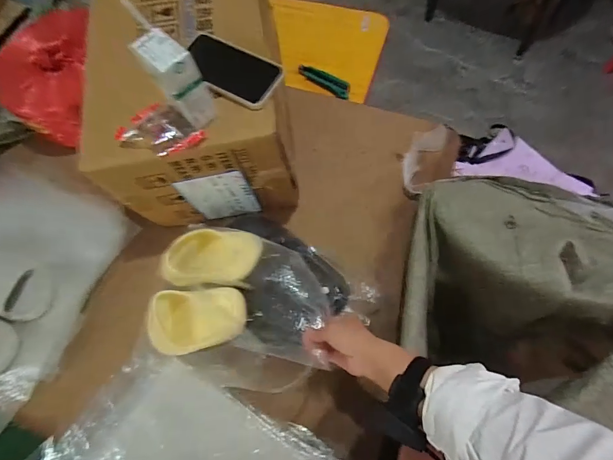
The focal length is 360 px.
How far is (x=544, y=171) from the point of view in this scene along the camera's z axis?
79.7 cm

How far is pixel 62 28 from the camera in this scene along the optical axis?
0.78 m

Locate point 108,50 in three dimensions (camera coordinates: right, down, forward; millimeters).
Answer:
(-290, -265, 568)

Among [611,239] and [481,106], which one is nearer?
[611,239]

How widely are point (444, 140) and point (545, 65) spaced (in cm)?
118.4

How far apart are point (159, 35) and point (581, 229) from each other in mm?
729

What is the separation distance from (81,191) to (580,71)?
5.965 ft

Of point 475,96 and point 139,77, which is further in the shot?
point 475,96

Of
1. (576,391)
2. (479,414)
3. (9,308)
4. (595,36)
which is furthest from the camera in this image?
(595,36)

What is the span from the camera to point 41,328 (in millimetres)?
665

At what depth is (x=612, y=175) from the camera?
139.2cm

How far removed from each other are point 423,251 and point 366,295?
128mm

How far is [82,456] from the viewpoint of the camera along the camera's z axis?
580 mm

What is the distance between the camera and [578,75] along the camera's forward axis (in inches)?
55.97

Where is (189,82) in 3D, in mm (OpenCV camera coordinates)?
(-141, -179, 457)

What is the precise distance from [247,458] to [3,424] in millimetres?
395

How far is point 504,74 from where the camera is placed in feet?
4.79

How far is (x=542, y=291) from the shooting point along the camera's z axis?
0.53 metres

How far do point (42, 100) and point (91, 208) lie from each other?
24.8 centimetres

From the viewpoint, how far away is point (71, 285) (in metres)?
0.69

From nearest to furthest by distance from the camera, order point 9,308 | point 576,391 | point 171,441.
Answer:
1. point 576,391
2. point 171,441
3. point 9,308

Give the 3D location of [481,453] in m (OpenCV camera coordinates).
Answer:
(0.159, 0.202, 0.300)

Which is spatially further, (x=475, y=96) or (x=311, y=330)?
(x=475, y=96)
